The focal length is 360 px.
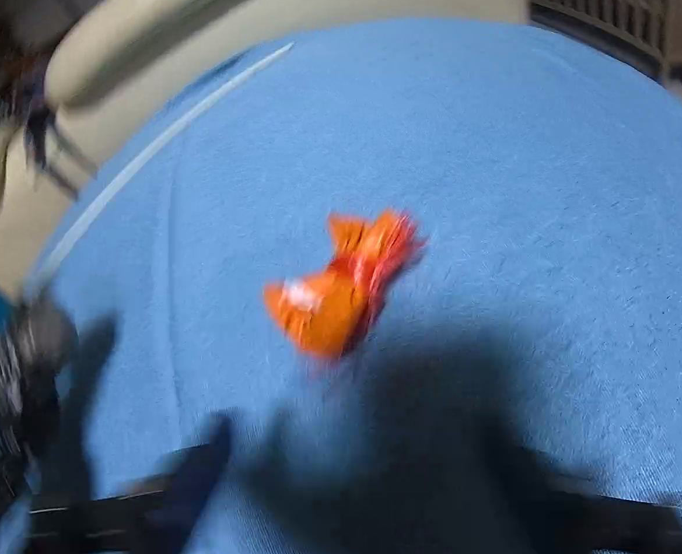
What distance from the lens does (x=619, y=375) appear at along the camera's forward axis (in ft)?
0.349

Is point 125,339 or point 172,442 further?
point 125,339

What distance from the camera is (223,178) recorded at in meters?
0.285

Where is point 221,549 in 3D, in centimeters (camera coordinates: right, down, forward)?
(-5.6, 12.2, 12.2)

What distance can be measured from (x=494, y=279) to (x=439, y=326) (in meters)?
0.034

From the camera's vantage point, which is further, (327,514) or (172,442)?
(172,442)

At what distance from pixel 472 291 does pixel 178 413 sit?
6.42 inches

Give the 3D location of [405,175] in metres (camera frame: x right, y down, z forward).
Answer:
(0.038, -0.062, 0.208)

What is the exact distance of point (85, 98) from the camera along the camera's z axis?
44.4 cm

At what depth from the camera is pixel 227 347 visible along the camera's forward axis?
18.3 cm

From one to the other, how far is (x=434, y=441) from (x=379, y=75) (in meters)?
0.312

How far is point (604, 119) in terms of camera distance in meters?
0.183

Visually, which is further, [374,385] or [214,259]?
[214,259]

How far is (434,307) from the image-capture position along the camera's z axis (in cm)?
15.4

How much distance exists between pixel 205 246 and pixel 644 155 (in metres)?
0.302

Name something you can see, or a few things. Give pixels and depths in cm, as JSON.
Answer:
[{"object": "small orange wrapper", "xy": [344, 288], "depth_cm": 15.0}]

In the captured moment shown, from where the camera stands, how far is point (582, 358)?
0.117 metres

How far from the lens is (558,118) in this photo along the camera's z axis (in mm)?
196
